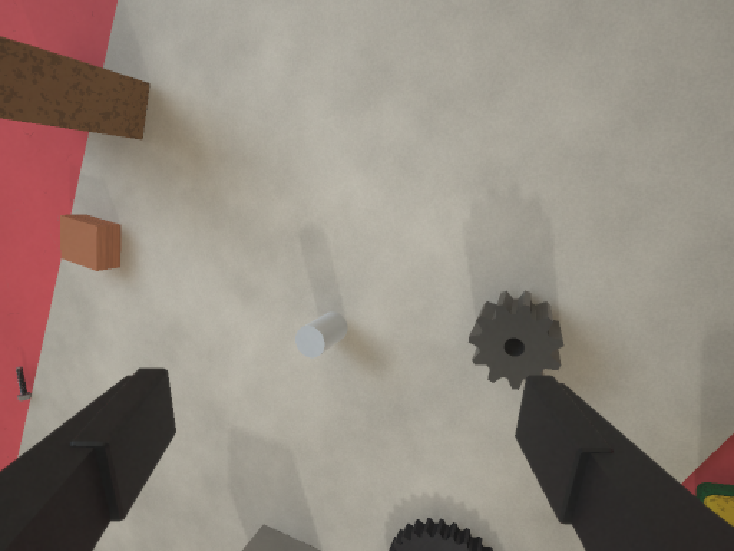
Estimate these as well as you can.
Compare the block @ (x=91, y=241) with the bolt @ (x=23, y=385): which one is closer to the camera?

It looks like the block is nearer.

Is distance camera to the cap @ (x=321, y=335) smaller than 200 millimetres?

Yes.

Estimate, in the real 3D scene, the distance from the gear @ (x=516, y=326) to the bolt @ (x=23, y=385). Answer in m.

Approximately 0.335 metres.

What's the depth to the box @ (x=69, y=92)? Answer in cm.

The depth is 17.4 centimetres.

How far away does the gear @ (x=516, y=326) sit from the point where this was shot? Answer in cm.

Somewhere near 13.7 centimetres.

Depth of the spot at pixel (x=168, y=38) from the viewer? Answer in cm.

19.6 centimetres from the camera.

